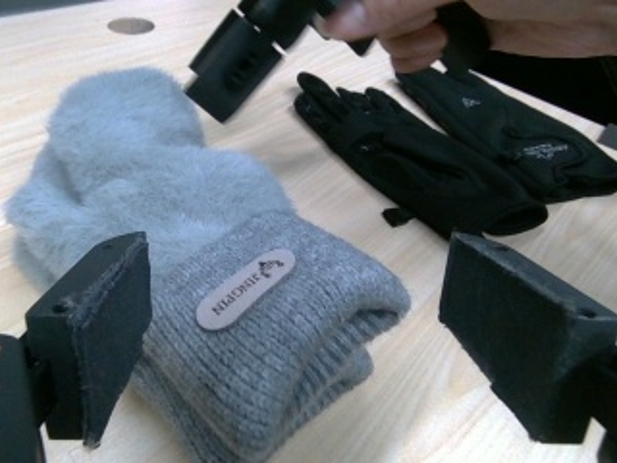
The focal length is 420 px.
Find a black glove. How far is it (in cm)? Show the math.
Location: (423, 168)
Endpoints: (304, 90), (517, 232)
Apparent size = √((517 − 304)² + (232 − 90)²) = 256 px
True size ≈ 19.7 cm
Depth = focal length × true size ÷ apparent size = 420 × 19.7 ÷ 256 = 32.3 cm
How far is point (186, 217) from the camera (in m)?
0.181
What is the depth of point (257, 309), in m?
0.140
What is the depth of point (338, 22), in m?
0.174
